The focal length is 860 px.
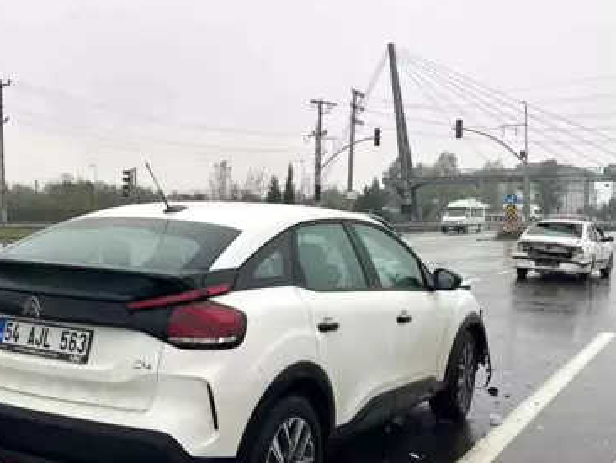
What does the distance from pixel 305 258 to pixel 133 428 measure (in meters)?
1.44

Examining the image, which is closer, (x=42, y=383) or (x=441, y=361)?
(x=42, y=383)

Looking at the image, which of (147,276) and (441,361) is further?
(441,361)

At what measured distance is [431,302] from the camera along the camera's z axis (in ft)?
19.7

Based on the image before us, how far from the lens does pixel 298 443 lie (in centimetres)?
432

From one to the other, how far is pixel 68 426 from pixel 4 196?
202 ft

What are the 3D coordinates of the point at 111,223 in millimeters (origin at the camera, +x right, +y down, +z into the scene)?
(-1118, -46, 4905)

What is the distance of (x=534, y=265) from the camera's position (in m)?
21.0

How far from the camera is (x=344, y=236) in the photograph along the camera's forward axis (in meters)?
5.32

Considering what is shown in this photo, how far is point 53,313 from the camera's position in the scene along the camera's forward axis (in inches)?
156

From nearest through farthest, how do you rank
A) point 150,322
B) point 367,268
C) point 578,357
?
point 150,322 < point 367,268 < point 578,357

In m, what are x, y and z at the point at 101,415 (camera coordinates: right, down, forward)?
(-0.92, 0.82, 3.80)

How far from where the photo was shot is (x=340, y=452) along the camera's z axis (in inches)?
228

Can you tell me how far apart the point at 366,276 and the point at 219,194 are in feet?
229

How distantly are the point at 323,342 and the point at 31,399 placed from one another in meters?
1.49

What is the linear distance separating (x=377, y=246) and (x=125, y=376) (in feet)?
7.79

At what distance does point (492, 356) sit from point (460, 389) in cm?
333

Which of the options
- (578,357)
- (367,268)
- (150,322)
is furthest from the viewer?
(578,357)

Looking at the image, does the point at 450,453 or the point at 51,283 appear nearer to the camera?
the point at 51,283

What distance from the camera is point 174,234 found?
4529 mm

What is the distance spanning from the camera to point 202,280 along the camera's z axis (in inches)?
156

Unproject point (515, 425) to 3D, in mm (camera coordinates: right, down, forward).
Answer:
(1619, 1509, 6690)

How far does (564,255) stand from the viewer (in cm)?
2065
